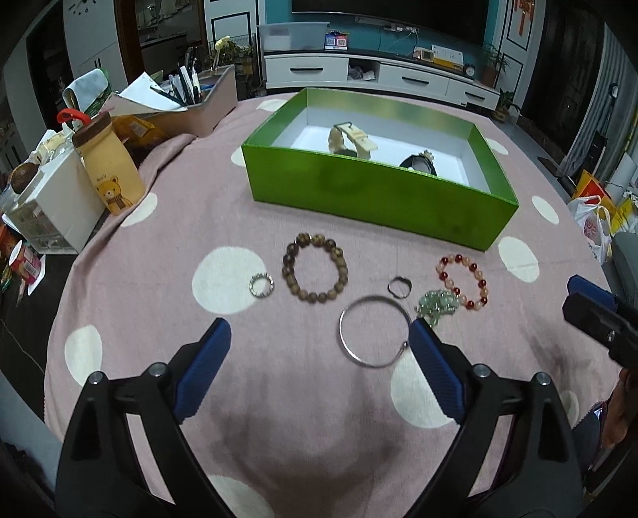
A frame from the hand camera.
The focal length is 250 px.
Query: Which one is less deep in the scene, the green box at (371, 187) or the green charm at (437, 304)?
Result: green charm
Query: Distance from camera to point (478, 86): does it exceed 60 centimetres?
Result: yes
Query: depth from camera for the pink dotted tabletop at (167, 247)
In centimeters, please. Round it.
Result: 23
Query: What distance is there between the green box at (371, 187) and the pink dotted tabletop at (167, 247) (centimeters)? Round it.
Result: 22
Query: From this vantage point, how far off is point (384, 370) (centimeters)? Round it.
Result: 16
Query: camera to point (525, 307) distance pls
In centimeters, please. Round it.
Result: 19
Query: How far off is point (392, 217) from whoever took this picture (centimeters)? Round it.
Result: 23
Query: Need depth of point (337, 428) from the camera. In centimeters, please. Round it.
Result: 14
